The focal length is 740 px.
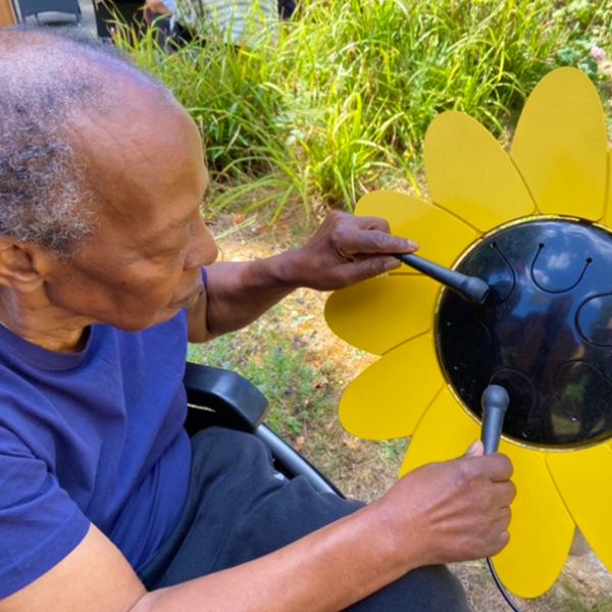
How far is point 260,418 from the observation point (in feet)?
3.84

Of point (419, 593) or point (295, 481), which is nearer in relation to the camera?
point (419, 593)

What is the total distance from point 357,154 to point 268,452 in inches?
59.7

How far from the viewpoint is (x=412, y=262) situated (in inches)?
37.6

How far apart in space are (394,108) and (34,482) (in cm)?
213

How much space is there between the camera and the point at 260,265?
3.93 ft

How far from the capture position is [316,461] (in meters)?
1.91

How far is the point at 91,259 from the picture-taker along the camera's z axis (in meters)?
0.74

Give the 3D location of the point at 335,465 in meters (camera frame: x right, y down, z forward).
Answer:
(0.07, 0.41, 1.89)

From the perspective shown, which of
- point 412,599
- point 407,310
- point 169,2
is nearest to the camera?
point 412,599

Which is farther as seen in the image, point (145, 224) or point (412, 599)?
point (412, 599)

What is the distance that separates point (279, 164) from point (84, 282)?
1896 mm

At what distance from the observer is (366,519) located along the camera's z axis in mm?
828

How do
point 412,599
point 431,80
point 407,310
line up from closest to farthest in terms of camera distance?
point 412,599 < point 407,310 < point 431,80

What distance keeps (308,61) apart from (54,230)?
2.14 m

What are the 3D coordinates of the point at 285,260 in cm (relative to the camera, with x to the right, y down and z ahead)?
(-3, -7, 116)

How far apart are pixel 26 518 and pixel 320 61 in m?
2.23

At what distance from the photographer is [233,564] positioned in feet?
3.20

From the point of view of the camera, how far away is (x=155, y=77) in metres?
0.79

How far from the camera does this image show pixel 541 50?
104 inches

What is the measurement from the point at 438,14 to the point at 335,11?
372mm

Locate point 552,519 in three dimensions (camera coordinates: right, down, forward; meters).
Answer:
(0.31, 0.27, 0.94)
